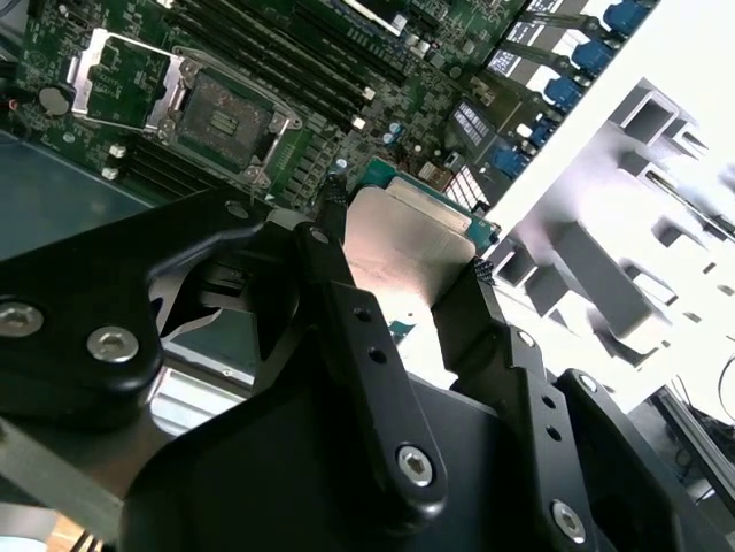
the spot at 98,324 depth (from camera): 6.4 cm
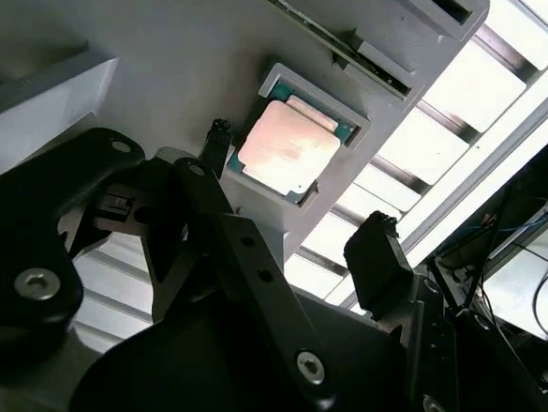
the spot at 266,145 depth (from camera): 19.1 cm
